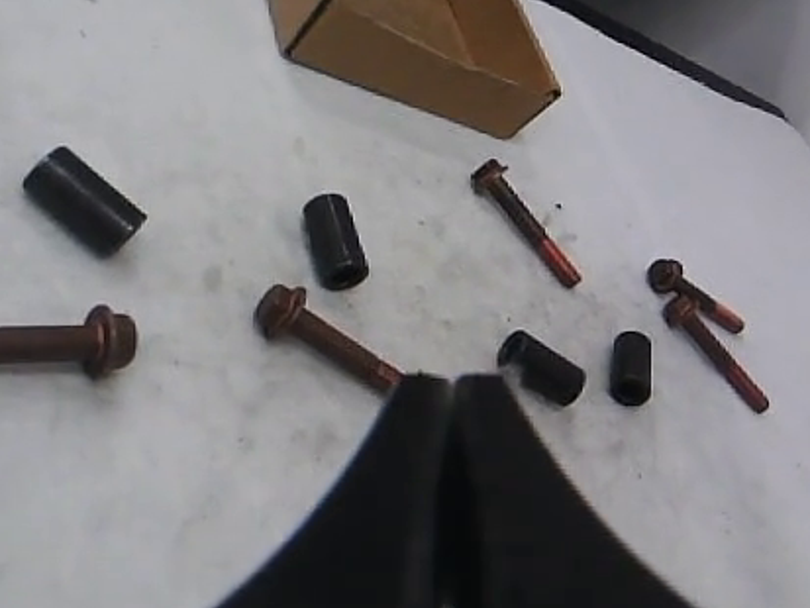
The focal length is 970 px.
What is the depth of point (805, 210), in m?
0.800
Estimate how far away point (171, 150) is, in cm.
35.1
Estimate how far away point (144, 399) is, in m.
0.276
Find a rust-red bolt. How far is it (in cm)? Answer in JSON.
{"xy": [667, 271], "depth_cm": 52.2}
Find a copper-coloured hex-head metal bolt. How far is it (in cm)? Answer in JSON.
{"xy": [489, 183], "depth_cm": 46.8}
